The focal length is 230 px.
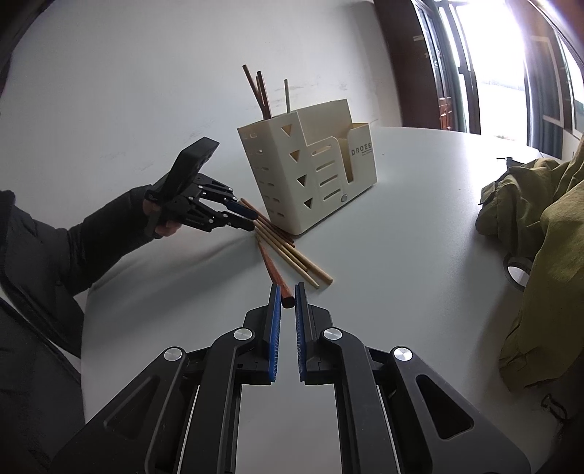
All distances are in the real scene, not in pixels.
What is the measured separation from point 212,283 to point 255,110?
3.507 feet

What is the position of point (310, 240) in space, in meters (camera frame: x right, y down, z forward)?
(0.025, 0.002, 0.283)

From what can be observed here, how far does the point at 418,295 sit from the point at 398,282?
0.025 metres

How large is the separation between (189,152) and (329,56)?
152.5 cm

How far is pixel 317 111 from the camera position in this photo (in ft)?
1.073

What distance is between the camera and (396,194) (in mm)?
316

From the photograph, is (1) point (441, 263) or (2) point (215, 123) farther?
(2) point (215, 123)

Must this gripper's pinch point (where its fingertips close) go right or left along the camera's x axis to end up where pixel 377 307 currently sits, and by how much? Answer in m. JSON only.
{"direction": "right", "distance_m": 0.071}

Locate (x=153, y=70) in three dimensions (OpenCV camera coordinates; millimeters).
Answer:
(-622, -762, 653)

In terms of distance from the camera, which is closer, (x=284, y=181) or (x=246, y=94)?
(x=284, y=181)

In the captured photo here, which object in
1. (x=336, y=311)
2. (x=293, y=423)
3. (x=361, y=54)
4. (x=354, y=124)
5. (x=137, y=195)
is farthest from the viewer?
(x=361, y=54)

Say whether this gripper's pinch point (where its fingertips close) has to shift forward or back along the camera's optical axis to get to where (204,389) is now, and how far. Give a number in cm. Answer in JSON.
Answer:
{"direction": "back", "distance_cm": 8.0}

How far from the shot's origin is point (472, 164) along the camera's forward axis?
334 mm

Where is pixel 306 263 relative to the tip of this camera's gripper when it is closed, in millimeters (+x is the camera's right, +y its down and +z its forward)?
(16, -9, 115)

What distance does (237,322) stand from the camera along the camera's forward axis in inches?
7.77

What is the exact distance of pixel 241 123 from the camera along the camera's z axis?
1019 millimetres

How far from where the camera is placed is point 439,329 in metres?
0.134

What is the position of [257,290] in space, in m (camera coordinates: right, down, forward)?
(-0.034, 0.053, 0.227)

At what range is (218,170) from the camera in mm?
828

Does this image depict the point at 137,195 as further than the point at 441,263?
Yes

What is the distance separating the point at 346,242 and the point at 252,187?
0.323 m

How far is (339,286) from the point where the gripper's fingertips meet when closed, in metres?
0.087

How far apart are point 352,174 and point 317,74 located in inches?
49.94

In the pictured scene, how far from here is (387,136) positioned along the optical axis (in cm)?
62.4

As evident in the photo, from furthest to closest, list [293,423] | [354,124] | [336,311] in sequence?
[354,124]
[336,311]
[293,423]

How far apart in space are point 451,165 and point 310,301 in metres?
0.400

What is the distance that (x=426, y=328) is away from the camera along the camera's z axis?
139mm
